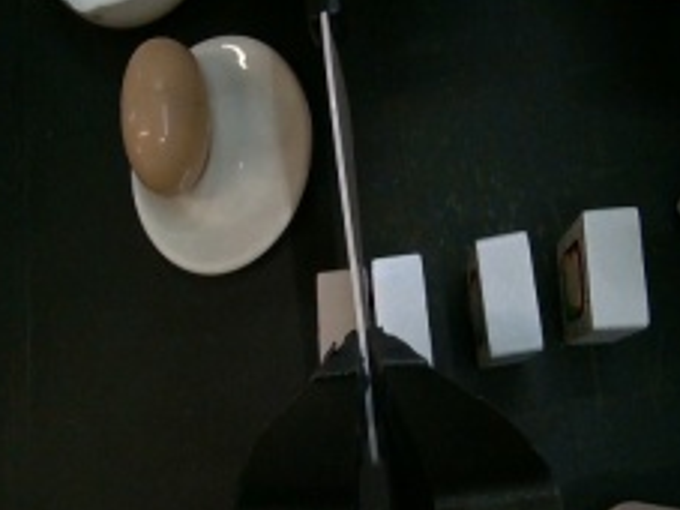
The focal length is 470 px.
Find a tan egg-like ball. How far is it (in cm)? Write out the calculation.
Location: (166, 97)
Endpoints: (121, 117), (208, 117)
Apparent size = 208 − 121 = 87 px
Actual size ≈ 4.4 cm
Distance from the camera = focal length × actual size ÷ apparent size = 470 × 4.4 ÷ 87 = 23.8 cm
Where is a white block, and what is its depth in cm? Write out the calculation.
Location: (600, 268)
Endpoints: (561, 280), (642, 272)
Apparent size = √((642 − 561)² + (280 − 272)²) = 81 px
Actual size ≈ 3.5 cm
Distance from the camera = focal length × actual size ÷ apparent size = 470 × 3.5 ÷ 81 = 20.3 cm
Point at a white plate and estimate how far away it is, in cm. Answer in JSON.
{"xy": [250, 190], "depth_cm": 26.7}
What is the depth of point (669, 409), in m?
0.22
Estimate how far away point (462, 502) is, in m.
0.07
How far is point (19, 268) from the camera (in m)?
0.29
